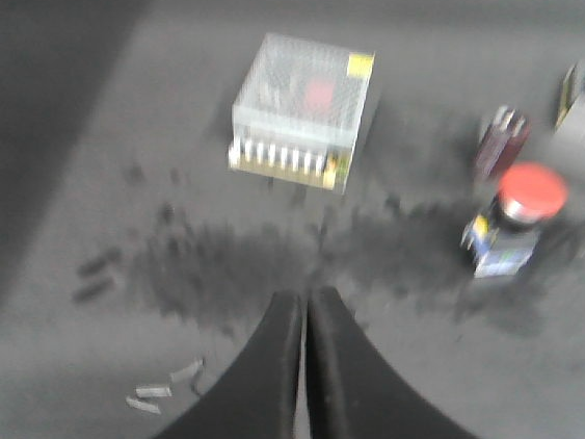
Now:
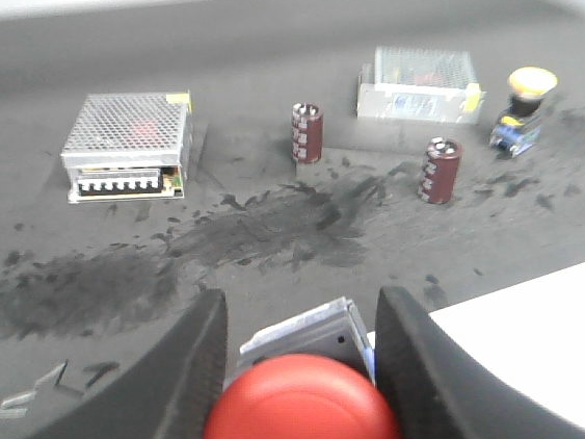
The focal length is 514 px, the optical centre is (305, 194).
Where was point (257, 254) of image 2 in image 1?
[416, 285]
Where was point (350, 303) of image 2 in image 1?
moved
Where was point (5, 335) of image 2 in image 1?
[148, 306]
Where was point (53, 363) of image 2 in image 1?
[190, 358]
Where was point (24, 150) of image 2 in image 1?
[188, 79]
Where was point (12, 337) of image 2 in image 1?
[155, 312]
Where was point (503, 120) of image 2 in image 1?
out of view
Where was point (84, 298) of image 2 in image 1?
[229, 285]
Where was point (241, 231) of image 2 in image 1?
[402, 249]
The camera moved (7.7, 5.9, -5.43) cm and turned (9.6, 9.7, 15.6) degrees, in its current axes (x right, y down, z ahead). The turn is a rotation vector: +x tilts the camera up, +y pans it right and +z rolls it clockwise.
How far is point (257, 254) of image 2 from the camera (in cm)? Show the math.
Match in image 1: (416, 285)
Lens distortion: small
Corrected for the turn = (416, 285) rotated by (-9.6, -9.7, -15.6) degrees = (363, 350)
Shift in x = 363 - 257 = 106 px
Pixels from centre = 363 - 305 = 58 px
Depth = (focal length * move right - pixels from centre * move ahead) / shift = (514 * 7.7 - 58 * (-5.43)) / 106 = (3957.8 - (-314.94)) / 106 = 4272.74 / 106 = 40.3 cm
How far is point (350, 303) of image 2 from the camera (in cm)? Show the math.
Match in image 1: it moved, so can't triangulate
Depth by eye ~ 17.2 cm
